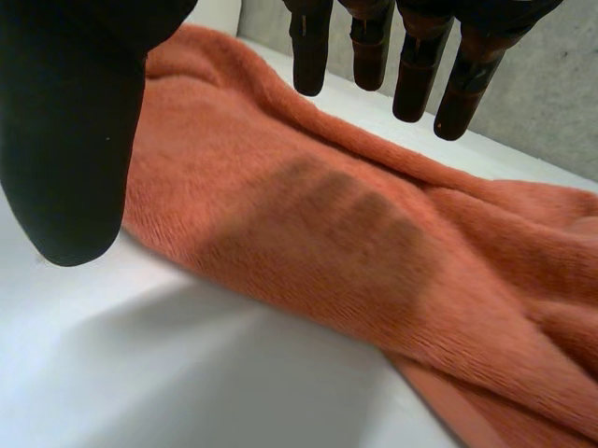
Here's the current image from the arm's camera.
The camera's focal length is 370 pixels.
> Identify whichever of pixel <236, 26> and pixel <220, 413> lies farther from the camera.
Probably pixel <236, 26>.
> How much farther into the scene does pixel <576, 63> lie than pixel <277, 410>?
Just about 0.397 meters.
> What's the distance to pixel <207, 357> from the camera position?
It's about 0.157 meters away.
> Camera distance of pixel <159, 366>?
Roughly 0.149 meters.
